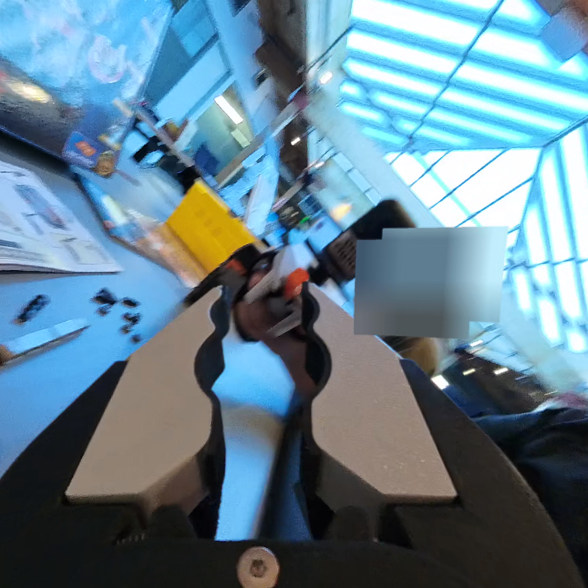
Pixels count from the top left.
depth at pixel [105, 422]: 0.072 m
the pale strip at [35, 343] depth (from camera): 0.171 m
camera-nearest of pixel [128, 333] and pixel [575, 38]: Pixel [128, 333]
pixel [231, 384] or pixel [578, 96] in front: Pixel [231, 384]
measured depth of pixel [583, 463]: 0.315 m
pixel [100, 514] depth (from camera): 0.056 m
